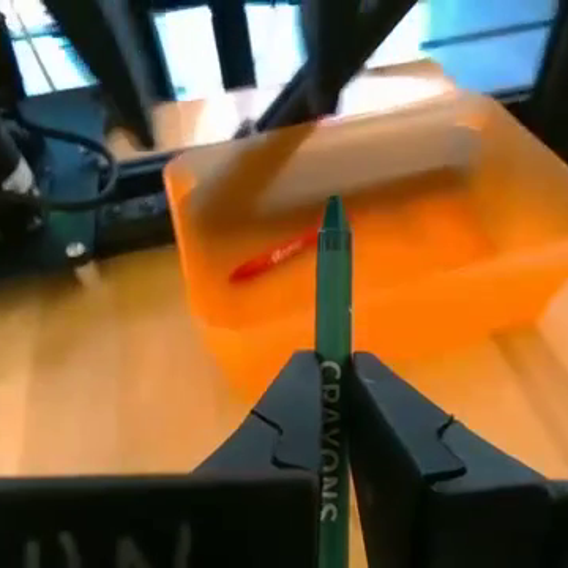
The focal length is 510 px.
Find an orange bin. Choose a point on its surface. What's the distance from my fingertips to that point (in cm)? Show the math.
Where the fingertips would meet: pixel (344, 378), depth ≈ 11.0 cm
Orange bin: pixel (478, 221), depth ≈ 31.0 cm
Ahead = object depth - fingertip depth = 31.0 - 11.0 = 20.0 cm
Right of the fingertips ≈ 10.1 cm
Down from the fingertips ≈ -6.0 cm
Distance = √(ahead² + right² + down²) = √(20.0² + 10.1² + (-6.0)²) = 23.2 cm
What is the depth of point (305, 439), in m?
0.07
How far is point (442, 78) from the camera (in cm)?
41.0
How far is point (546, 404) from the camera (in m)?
0.23
